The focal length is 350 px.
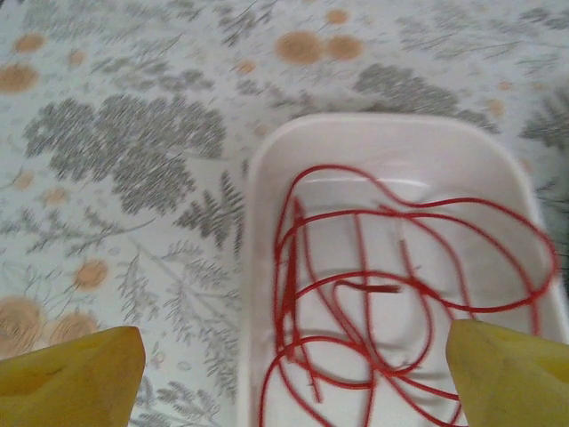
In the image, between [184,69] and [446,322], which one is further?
[184,69]

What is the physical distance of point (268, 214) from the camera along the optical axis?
24.6 centimetres

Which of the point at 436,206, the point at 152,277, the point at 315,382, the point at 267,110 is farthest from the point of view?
the point at 267,110

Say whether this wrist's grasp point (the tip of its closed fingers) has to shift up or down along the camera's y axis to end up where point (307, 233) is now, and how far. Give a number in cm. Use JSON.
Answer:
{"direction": "up", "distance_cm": 2.1}

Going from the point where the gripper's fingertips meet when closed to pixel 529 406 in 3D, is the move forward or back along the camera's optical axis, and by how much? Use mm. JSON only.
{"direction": "back", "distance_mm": 31}

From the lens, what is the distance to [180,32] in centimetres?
31.1

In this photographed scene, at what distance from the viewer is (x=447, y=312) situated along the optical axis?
0.228 metres

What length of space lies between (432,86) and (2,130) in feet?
1.163

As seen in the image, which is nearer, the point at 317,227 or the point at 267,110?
the point at 317,227

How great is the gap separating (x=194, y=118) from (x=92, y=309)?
15.8 centimetres

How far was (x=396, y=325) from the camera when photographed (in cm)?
22.7

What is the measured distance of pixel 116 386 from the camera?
81 mm

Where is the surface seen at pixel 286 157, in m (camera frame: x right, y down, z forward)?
(-0.001, -0.037, 0.232)

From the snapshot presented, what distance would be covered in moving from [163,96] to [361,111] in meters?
0.165

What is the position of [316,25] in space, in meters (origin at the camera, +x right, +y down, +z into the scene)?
(0.027, -0.176, 0.321)

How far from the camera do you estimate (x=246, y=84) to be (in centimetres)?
29.3

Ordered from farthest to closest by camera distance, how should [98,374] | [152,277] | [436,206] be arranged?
1. [436,206]
2. [152,277]
3. [98,374]

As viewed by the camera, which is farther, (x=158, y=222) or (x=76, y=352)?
(x=158, y=222)

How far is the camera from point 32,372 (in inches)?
2.84

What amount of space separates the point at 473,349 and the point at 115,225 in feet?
0.769

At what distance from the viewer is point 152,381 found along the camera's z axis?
21.1cm

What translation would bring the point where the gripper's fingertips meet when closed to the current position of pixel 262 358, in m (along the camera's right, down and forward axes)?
(-0.017, 0.056, 0.121)

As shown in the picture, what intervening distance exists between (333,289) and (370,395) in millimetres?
67

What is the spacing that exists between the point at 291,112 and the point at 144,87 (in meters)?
0.125

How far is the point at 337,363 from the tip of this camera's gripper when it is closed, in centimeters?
14.1

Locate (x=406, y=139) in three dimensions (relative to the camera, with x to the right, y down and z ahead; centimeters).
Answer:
(7.7, -4.8, 22.3)

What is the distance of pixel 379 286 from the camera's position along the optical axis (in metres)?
0.234
